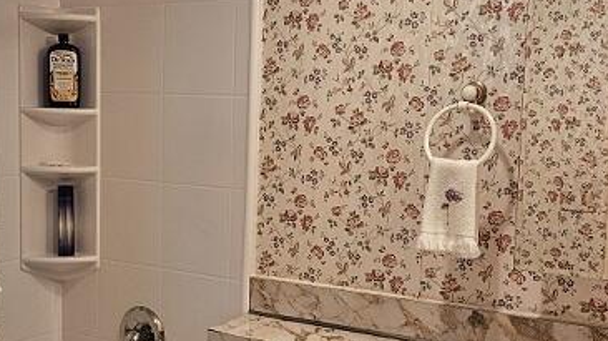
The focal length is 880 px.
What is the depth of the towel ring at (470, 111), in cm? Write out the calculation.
Edges: (423, 136), (499, 136)
Actual span ≈ 17.6 cm
Span in pixels = 499 - 423 = 76 px
Distance from the camera = focal length * actual span / span in pixels = 880 * 17.6 / 76 = 203.8 cm
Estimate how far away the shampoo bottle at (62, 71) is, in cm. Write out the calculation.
Edges: (63, 33), (62, 108)
Actual span ≈ 22.9 cm
Span in pixels = sqrt((63 - 62)^2 + (108 - 33)^2) = 75 px
Distance from the camera = focal length * actual span / span in pixels = 880 * 22.9 / 75 = 268.7 cm
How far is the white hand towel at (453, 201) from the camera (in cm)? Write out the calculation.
Edges: (460, 159), (454, 258)
Actual span ≈ 22.8 cm
Span in pixels = sqrt((460 - 454)^2 + (258 - 159)^2) = 99 px
Distance from the camera = focal length * actual span / span in pixels = 880 * 22.8 / 99 = 202.7 cm
